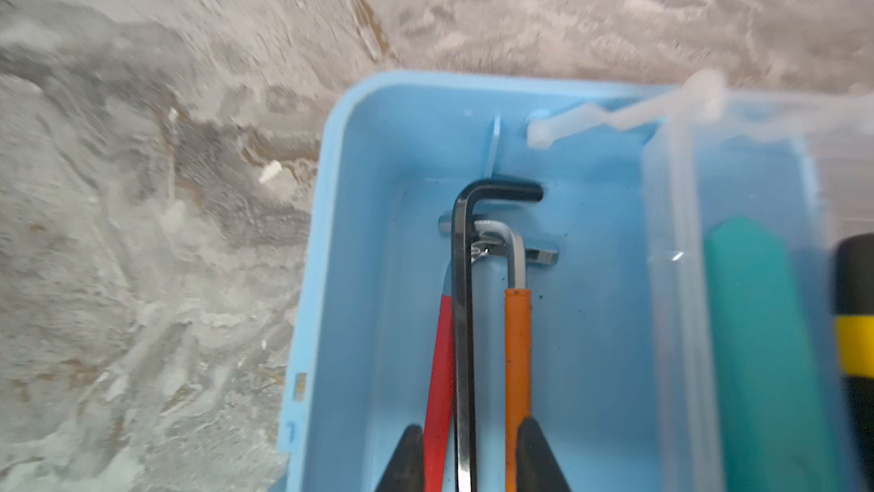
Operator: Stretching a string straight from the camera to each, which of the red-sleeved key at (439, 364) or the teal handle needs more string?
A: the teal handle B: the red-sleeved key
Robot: B
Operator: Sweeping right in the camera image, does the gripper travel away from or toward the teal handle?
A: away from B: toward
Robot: B
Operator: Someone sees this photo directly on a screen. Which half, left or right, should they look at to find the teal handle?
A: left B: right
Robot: B
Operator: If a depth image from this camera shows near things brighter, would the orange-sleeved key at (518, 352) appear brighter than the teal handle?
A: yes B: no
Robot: B
